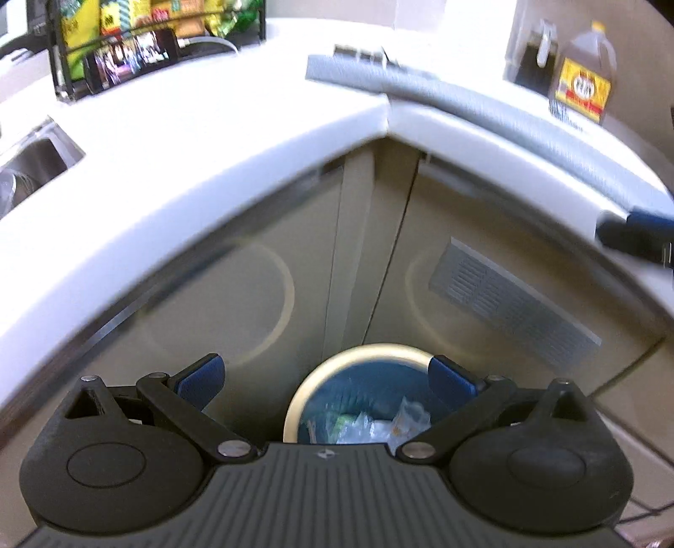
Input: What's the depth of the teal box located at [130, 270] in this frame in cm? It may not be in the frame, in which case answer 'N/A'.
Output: N/A
Input: Where in the image do you see any cabinets, and how far from the camera (in cm)? It may not be in the frame, in which case answer 'N/A'.
Output: [270, 290], 29 cm
Input: Is a round trash bin visible?
Output: Yes
